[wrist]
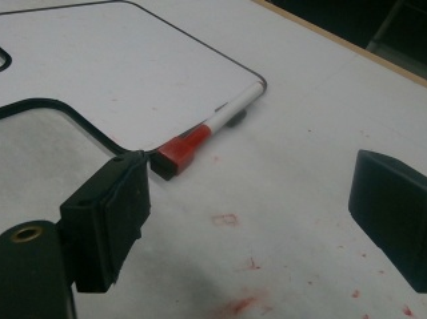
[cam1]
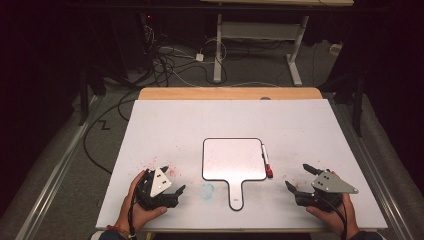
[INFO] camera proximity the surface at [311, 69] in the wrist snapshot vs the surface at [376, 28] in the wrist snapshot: surface at [311, 69] in the wrist snapshot
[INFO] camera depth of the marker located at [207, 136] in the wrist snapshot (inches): 8
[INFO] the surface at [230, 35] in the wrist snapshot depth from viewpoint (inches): 13
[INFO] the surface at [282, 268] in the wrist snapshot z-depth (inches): 6
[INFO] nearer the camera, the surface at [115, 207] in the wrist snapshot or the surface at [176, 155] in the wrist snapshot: surface at [115, 207] in the wrist snapshot
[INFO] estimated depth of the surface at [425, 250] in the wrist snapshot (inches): 3
